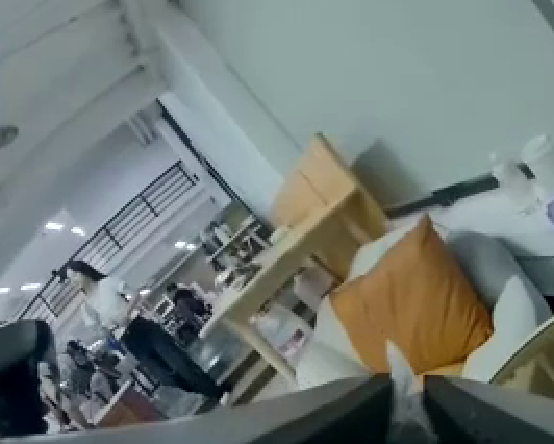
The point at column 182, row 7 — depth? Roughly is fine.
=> The depth is 84 inches.
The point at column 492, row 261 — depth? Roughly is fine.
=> The depth is 25 inches.
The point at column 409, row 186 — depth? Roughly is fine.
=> The depth is 53 inches.
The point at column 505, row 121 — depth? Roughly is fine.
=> The depth is 27 inches.
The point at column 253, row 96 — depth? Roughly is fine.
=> The depth is 83 inches.
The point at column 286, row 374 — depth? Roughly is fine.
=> The depth is 46 inches.
